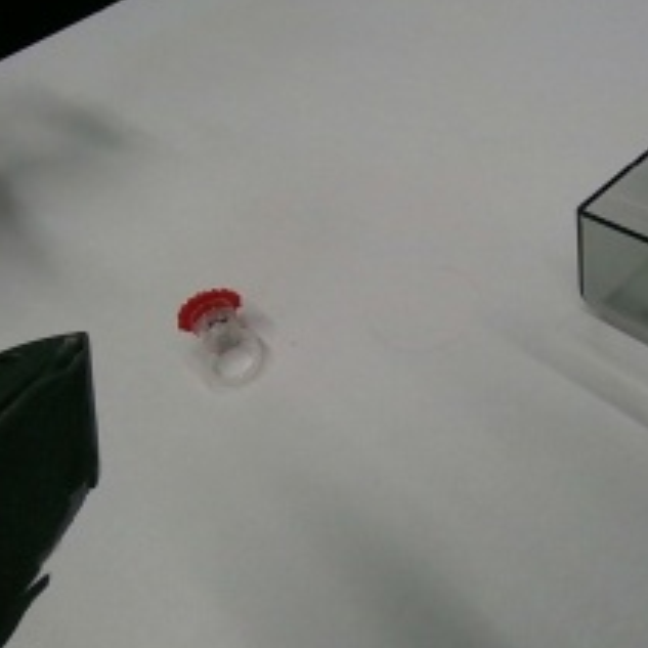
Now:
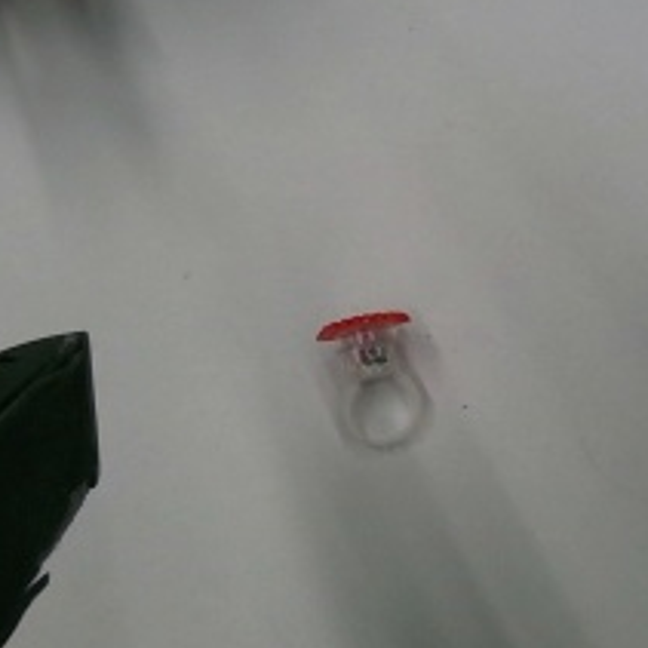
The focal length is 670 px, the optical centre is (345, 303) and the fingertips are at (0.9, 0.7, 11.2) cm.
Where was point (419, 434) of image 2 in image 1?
[264, 368]
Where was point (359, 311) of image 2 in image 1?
[200, 291]
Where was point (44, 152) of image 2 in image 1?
out of view
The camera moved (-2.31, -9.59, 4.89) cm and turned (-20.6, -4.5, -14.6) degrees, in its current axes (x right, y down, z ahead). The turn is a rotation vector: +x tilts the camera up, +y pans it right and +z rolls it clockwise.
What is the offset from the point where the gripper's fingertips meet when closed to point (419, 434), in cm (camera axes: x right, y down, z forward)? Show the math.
In image 1: (264, 368)
Lens distortion: small
Without the rotation = (264, 368) rotated by (20.6, 4.5, 14.6) degrees = (332, 109)
Disparity in y = 109 - 434 = -325 px
Pixels from centre = 109 - 303 = -194 px
Depth = (focal length × move down - pixels from centre × move ahead) / disparity = (670 × (-9.59) - (-194) × 4.89) / (-325) = (-6425.3 - (-948.66)) / (-325) = -5476.64 / (-325) = 16.9 cm
Right of the camera = (x - centre x) × depth / focal length = (419 - 345) × 16.9 / 670 = 1.9 cm
Down from the camera = (y - centre y) × depth / focal length = (434 - 303) × 16.9 / 670 = 3.3 cm
Offset = (right, down, depth) - fingertips = (1.9, 3.3, 16.9) - (0.9, 0.7, 11.2) = (1.0, 2.6, 5.7) cm
Would closing now pinch that exact spot? no
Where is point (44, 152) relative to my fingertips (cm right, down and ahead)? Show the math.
In image 1: out of view, so can't triangulate
Depth by eye ≈ 23.8 cm
Right of the camera = (x - centre x) × depth / focal length = (44 - 345) × 23.8 / 670 = -10.7 cm
Down from the camera = (y - centre y) × depth / focal length = (152 - 303) × 23.8 / 670 = -5.4 cm
Offset = (right, down, depth) - fingertips = (-10.7, -5.4, 23.8) - (0.9, 0.7, 11.2) = (-11.6, -6.1, 12.6) cm
Would closing now pinch that exact spot? no
